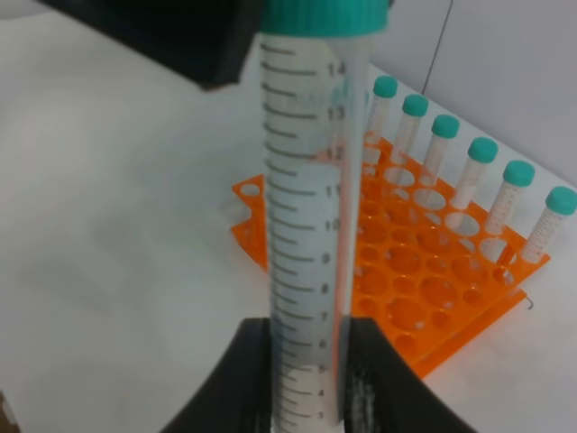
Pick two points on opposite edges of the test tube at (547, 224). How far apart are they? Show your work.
Physical size ≈ 6.5 cm
Edges: (524, 260), (571, 189)
Size in pixels = √((571 − 524)² + (260 − 189)²) = 85 px
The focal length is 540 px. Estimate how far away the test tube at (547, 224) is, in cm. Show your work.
Depth = focal length × physical size ÷ size in pixels = 540 × 6.5 ÷ 85 = 41.3 cm
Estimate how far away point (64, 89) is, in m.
0.620
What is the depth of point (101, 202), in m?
0.497
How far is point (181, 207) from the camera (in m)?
0.505
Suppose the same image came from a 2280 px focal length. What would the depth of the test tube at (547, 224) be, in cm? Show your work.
Depth = focal length × physical size ÷ size in pixels = 2280 × 6.5 ÷ 85 = 174.4 cm
